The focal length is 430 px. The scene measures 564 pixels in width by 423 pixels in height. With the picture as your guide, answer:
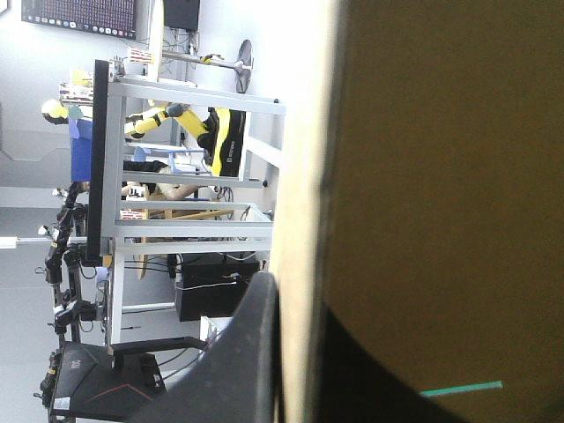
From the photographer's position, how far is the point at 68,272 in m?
2.02

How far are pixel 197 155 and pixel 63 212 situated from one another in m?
2.61

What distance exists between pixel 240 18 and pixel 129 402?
3091 millimetres

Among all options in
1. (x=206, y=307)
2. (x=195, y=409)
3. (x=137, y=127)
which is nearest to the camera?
(x=195, y=409)

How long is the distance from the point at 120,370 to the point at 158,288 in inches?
70.43

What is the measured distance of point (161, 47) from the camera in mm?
2964

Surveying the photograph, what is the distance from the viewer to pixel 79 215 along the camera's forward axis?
2120mm

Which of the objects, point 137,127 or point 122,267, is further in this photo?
point 137,127

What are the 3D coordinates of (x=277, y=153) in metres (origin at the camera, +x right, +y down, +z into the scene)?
(-0.008, -0.207, 2.496)

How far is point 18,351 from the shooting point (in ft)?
9.91

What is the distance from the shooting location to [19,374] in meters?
2.84

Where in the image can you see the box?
[441, 159]

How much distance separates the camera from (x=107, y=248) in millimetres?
1876

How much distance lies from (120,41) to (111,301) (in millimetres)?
3981

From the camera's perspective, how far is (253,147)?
113.32 inches

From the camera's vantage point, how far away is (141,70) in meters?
3.61

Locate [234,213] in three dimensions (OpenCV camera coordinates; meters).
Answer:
(-0.325, 0.178, 3.237)

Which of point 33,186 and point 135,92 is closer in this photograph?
point 135,92
